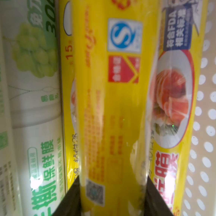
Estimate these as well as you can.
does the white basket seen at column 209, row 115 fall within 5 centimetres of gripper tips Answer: no
